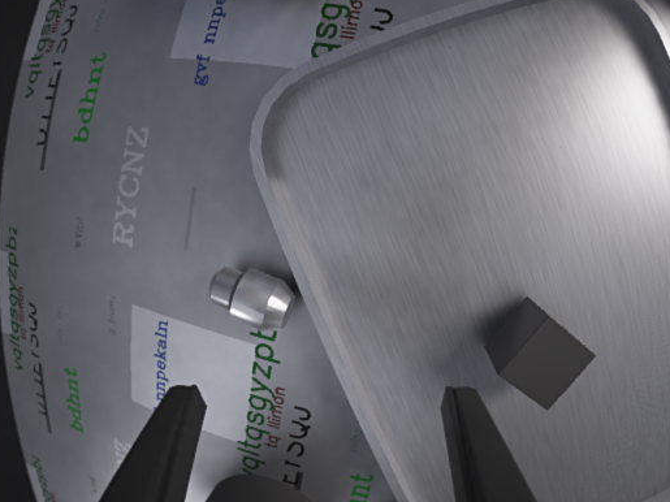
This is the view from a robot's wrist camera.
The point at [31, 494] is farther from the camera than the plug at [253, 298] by 1.259 m.
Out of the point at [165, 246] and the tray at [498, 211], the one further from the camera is the point at [165, 246].
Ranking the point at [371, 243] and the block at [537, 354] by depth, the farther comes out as the point at [371, 243].
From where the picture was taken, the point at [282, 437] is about 0.197 m away.
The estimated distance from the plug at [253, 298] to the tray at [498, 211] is 0.108 m.
